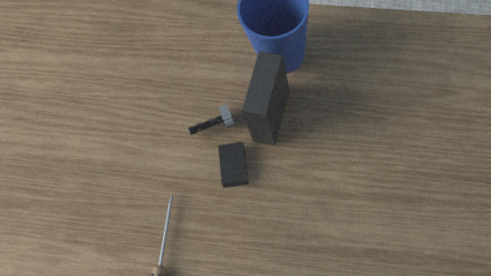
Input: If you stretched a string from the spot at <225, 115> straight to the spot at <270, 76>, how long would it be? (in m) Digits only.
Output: 0.092
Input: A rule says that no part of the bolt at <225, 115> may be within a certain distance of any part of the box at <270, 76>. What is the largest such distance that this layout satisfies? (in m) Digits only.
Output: 0.023
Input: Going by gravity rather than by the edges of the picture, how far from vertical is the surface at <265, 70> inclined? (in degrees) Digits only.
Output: 90
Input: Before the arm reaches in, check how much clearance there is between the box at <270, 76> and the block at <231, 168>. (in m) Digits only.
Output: 0.011
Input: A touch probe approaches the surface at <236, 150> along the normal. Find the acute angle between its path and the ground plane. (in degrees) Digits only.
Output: 90
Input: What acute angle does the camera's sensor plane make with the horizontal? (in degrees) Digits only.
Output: 23
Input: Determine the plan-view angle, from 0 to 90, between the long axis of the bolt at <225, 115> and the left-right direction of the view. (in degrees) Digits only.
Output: 20
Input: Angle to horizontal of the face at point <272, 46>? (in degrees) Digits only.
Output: 84
